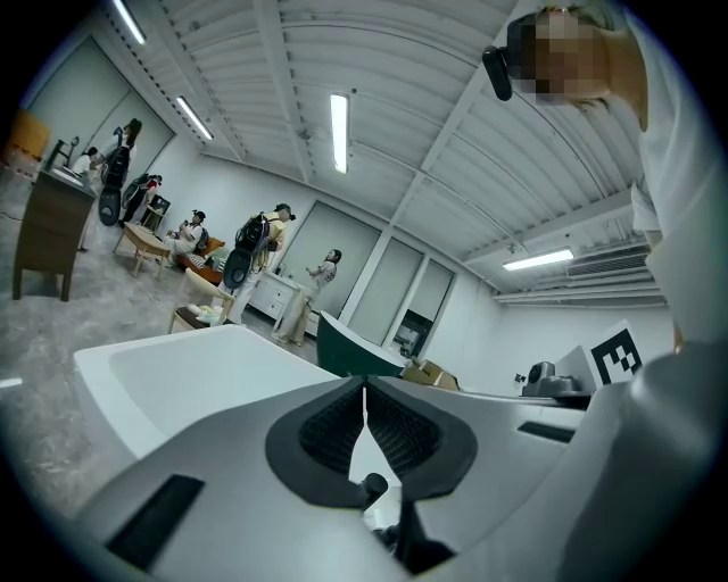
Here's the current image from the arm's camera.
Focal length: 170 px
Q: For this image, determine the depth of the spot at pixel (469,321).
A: 11.4 feet
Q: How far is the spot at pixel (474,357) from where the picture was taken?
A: 11.2 feet
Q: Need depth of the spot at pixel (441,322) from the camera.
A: 11.2 feet
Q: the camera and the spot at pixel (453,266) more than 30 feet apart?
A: no
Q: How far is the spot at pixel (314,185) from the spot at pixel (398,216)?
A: 6.1 feet
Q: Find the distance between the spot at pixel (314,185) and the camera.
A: 10.3 feet
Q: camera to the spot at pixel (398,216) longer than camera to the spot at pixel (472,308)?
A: no
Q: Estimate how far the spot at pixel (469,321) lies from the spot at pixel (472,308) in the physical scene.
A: 1.0 feet
